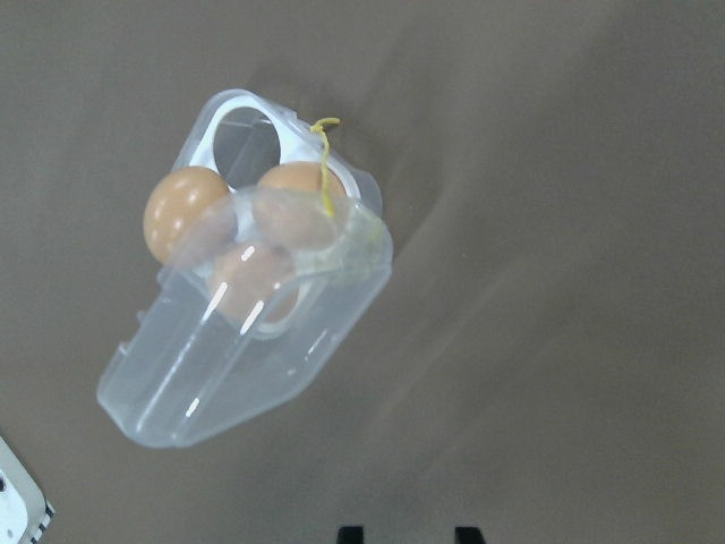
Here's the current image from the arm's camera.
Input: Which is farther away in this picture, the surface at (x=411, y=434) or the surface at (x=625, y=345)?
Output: the surface at (x=411, y=434)
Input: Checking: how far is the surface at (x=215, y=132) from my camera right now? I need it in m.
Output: 0.272 m
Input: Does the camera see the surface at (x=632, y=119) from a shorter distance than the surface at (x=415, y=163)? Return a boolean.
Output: true
